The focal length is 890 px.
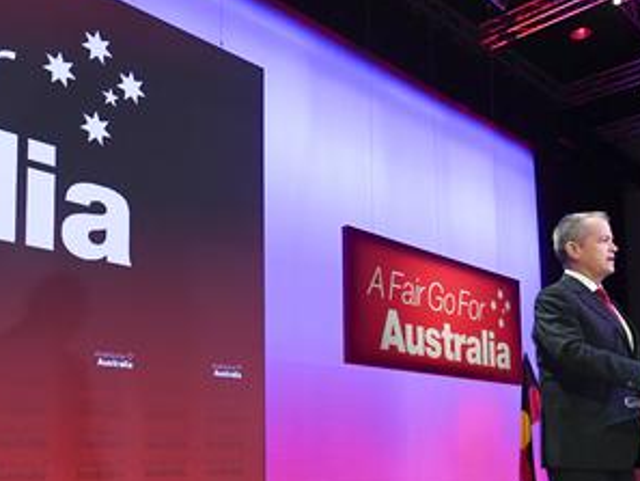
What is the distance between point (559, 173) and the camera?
11.4 m

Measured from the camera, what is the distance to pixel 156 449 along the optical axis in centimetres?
540

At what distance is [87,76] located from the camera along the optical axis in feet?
18.1

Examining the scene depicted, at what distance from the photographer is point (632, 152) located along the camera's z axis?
1324 centimetres

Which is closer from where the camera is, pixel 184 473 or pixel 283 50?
pixel 184 473

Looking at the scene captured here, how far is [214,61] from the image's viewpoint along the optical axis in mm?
6462

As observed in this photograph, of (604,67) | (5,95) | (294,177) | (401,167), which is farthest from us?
(604,67)

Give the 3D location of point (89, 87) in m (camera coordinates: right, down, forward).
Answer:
(-1.43, -0.94, 5.51)

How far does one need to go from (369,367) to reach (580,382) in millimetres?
5179

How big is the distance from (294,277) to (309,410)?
1060mm

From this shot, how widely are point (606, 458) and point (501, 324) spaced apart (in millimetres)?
7311

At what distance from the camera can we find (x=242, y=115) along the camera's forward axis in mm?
6654

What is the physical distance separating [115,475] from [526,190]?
7115 millimetres

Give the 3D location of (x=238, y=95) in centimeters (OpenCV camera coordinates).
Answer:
(-61, -106, 663)

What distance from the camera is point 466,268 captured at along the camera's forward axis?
9.35 meters

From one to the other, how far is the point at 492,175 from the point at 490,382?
2357 millimetres

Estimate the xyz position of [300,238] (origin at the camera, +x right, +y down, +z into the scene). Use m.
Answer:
(-0.16, -0.01, 7.21)

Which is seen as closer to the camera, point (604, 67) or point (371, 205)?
point (371, 205)

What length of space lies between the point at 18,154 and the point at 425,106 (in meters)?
5.04

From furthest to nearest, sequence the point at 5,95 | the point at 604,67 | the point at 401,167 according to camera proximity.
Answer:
the point at 604,67 > the point at 401,167 > the point at 5,95

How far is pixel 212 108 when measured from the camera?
20.9 feet

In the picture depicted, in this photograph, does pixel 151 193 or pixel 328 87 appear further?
pixel 328 87

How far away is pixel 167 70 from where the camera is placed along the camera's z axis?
6063 mm
